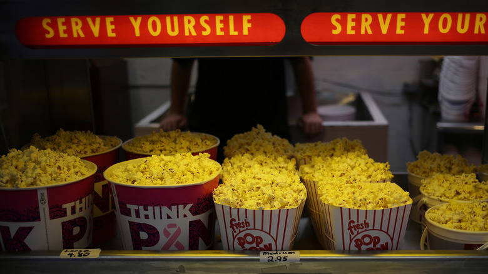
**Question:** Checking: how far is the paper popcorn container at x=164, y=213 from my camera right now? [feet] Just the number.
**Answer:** 3.9

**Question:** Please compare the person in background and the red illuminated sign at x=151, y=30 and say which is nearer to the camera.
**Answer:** red illuminated sign

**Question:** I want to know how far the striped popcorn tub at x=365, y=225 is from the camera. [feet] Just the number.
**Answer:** 3.8

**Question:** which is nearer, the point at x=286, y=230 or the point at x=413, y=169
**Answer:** point at x=286, y=230

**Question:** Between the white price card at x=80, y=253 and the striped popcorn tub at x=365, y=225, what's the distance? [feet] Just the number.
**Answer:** 1.7

